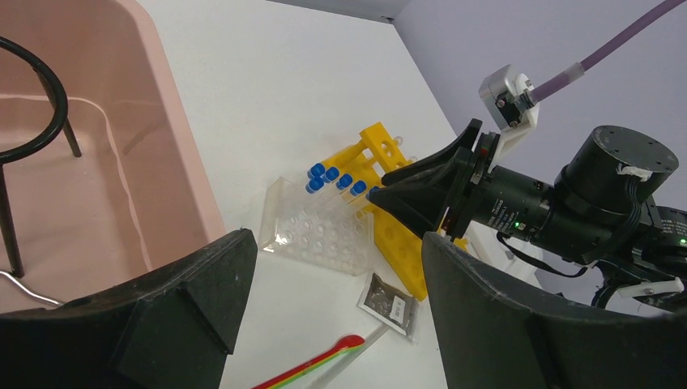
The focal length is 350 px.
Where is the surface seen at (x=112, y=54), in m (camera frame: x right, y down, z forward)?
(-0.165, -0.101, 0.243)

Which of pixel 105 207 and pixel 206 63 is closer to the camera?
pixel 105 207

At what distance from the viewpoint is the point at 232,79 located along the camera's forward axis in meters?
0.442

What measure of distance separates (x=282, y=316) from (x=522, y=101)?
0.290 meters

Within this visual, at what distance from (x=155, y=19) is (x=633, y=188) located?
49.8 cm

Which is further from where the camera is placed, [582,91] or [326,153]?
[582,91]

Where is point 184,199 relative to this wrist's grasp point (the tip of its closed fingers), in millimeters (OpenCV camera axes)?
(-93, -16, 59)

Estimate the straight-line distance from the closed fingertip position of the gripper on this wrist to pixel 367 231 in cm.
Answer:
32.3

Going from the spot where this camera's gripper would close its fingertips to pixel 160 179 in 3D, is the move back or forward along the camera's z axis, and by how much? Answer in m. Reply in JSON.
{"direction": "forward", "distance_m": 0.080}

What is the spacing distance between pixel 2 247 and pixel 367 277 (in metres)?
0.342

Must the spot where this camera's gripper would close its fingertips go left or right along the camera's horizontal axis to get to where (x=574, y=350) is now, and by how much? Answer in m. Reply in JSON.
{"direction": "right", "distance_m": 0.036}

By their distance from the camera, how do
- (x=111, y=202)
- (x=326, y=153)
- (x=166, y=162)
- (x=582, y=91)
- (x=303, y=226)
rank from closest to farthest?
(x=166, y=162) → (x=111, y=202) → (x=303, y=226) → (x=326, y=153) → (x=582, y=91)

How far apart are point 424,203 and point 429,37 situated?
1.976ft

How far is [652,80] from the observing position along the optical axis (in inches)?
22.62

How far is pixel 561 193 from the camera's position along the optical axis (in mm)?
276

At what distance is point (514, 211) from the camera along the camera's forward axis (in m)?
0.292

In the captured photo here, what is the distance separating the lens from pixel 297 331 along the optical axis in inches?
14.15

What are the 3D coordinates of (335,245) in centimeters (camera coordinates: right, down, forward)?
(-1.5, 5.7, 43.2)

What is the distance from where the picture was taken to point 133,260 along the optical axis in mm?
291

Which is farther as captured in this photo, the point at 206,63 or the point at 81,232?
the point at 206,63

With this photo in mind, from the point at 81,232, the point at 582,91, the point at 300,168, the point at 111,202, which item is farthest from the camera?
the point at 582,91

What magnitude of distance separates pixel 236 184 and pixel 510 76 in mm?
284

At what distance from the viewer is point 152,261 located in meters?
0.261

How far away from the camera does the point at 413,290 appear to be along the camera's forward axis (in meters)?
0.479

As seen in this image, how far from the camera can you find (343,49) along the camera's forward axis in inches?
24.63

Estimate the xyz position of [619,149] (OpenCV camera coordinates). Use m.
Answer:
(0.188, -0.034, 0.240)

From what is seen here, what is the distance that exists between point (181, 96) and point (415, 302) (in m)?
0.386
